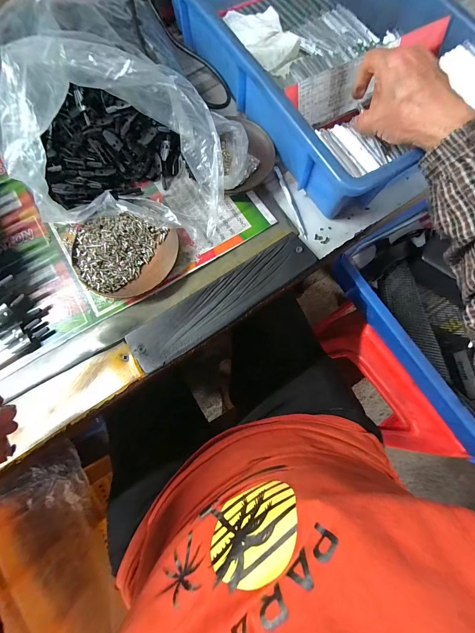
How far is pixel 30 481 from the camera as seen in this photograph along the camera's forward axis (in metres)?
0.486

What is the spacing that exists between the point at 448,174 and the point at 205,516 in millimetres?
379

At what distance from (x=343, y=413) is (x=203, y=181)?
1.206 feet

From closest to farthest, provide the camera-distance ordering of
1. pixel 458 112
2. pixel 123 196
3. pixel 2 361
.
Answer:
pixel 458 112
pixel 2 361
pixel 123 196

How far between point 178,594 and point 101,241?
0.322 meters

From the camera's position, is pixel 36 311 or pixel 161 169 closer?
pixel 36 311

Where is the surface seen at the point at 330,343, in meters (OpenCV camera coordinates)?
(0.189, 0.055, 0.528)

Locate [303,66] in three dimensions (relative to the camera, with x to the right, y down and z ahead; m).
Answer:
(0.090, -0.340, 0.351)

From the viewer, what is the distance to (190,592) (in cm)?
19.6

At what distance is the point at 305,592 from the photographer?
0.154 m

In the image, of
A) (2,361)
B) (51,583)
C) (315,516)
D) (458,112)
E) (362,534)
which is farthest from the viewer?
(51,583)

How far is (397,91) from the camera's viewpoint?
0.778 feet

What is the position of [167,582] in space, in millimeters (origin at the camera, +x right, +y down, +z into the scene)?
(-58, 220, 214)

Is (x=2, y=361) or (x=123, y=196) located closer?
(x=2, y=361)

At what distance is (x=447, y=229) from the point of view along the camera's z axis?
0.239 m

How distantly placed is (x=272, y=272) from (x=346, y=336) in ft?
0.881

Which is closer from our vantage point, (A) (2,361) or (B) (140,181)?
(A) (2,361)

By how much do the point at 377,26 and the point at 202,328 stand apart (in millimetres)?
532

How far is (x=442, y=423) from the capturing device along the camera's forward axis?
0.389 metres

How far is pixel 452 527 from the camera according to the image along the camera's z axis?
15.1cm

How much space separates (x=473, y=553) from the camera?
136mm

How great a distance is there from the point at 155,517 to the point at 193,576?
0.458ft

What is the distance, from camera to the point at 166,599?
20.1 centimetres
